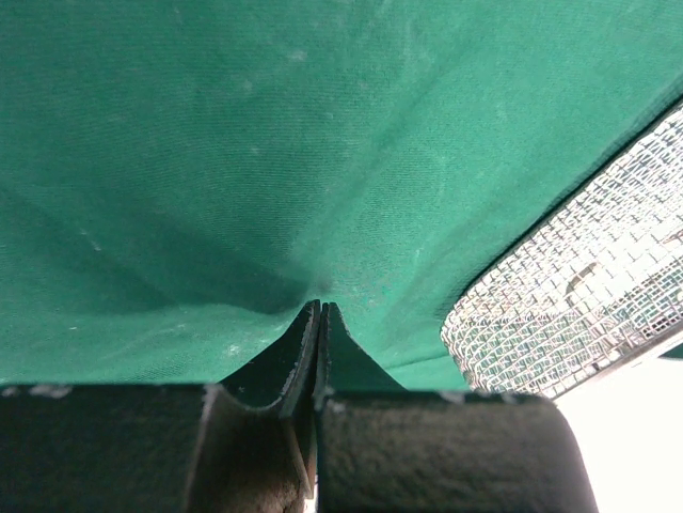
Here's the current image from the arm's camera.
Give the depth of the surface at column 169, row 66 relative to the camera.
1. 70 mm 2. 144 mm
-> 1
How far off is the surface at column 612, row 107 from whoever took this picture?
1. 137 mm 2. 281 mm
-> 1
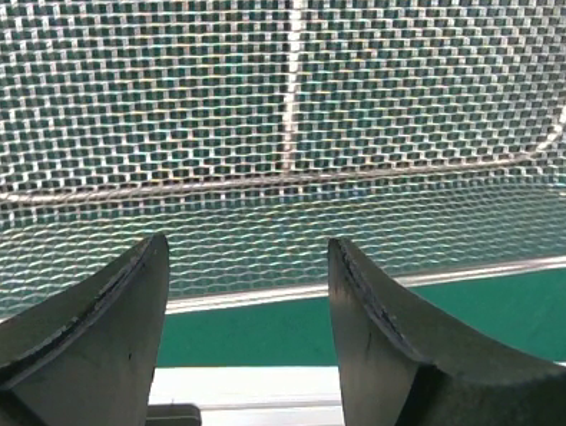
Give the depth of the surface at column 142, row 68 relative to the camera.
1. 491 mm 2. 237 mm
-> 2
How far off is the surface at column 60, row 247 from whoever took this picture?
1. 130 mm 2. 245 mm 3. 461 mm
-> 2
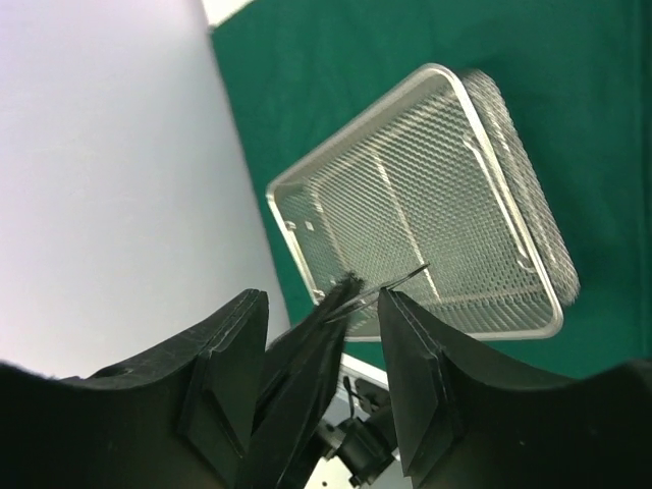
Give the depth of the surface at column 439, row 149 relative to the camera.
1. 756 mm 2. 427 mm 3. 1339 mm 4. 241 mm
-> 2
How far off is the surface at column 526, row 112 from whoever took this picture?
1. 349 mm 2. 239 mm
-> 1
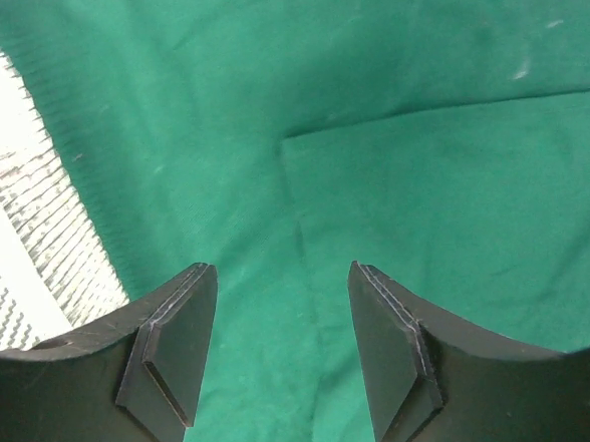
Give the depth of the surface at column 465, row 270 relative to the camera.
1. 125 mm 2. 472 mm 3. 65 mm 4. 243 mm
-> 4
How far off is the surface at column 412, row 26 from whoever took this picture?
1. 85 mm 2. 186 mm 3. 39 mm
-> 2
